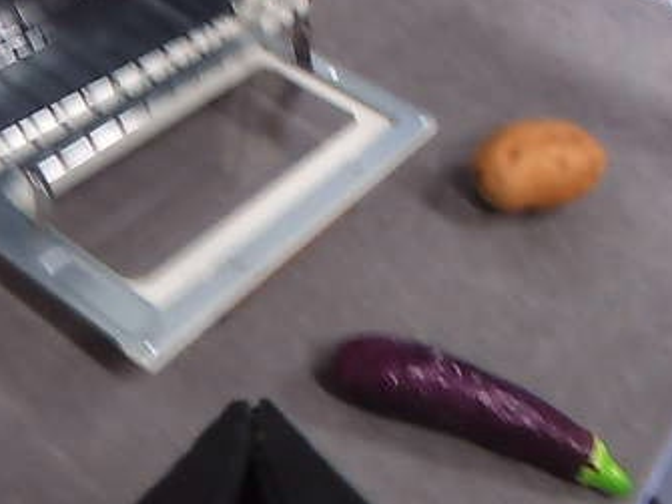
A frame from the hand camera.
How do the brown potato and the eggplant compare, which is closer to the camera?
Answer: eggplant
What is the longest dimension of the brown potato in cm?
Answer: 9.1
I need the width of the brown potato. Measure in cm.
Answer: 6.3
In three-dimensional space, how far apart are the brown potato at pixel (542, 163) and the eggplant at pixel (476, 402) in cm?
Answer: 19.9
